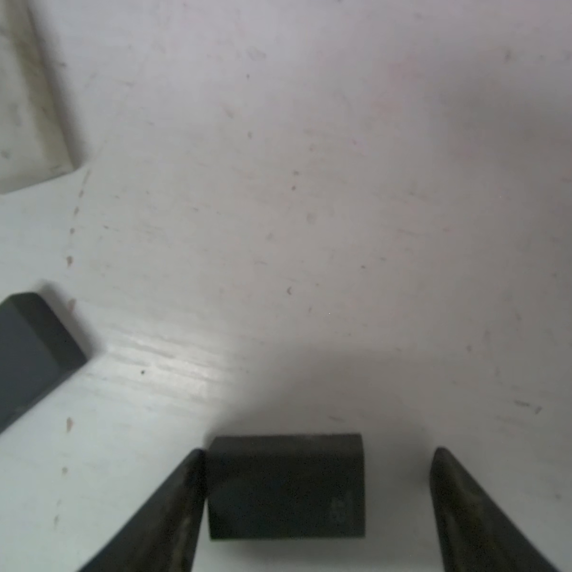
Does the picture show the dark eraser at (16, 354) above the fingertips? Yes.
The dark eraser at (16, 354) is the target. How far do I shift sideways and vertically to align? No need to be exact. 8 centimetres to the left and 3 centimetres up, then it's aligned.
